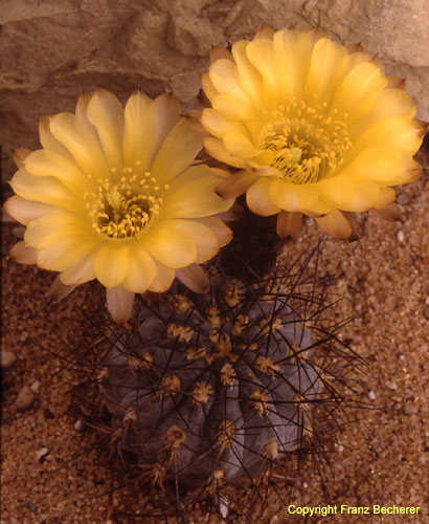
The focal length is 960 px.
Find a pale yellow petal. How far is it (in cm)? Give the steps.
Location: (108, 125)
Edges: (100, 89), (117, 169)
Apparent size = sqrt((117 - 100)**2 + (169 - 89)**2) = 82 px
True size ~ 2.1 cm
Depth = focal length * true size / apparent size = 960 * 2.1 / 82 = 24.6 cm
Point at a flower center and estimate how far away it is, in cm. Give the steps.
Location: (305, 140)
Edges: (267, 121), (343, 159)
Apparent size = sqrt((343 - 267)**2 + (159 - 121)**2) = 85 px
True size ~ 2.3 cm
Depth = focal length * true size / apparent size = 960 * 2.3 / 85 = 26.0 cm
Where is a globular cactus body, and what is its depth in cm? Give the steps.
Location: (213, 385)
Edges: (119, 437), (310, 334)
Apparent size = sqrt((310 - 119)**2 + (437 - 334)**2) = 217 px
True size ~ 5.9 cm
Depth = focal length * true size / apparent size = 960 * 5.9 / 217 = 26.1 cm
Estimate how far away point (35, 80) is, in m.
0.300
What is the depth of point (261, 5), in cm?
28.6
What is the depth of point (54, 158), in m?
0.247
